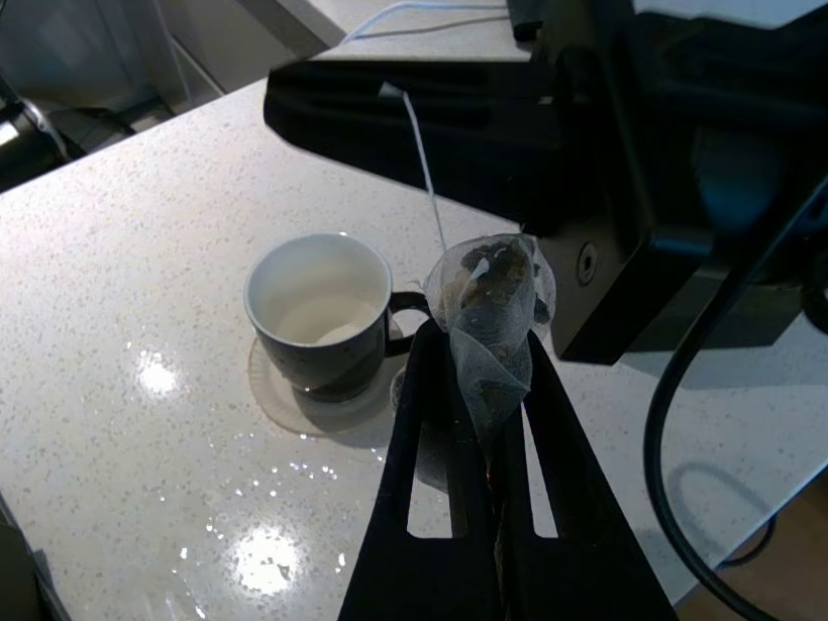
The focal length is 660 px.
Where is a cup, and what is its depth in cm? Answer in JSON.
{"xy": [321, 301], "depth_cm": 42.3}
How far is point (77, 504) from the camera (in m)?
0.430
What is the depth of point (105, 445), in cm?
45.2
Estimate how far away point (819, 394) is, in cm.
48.3
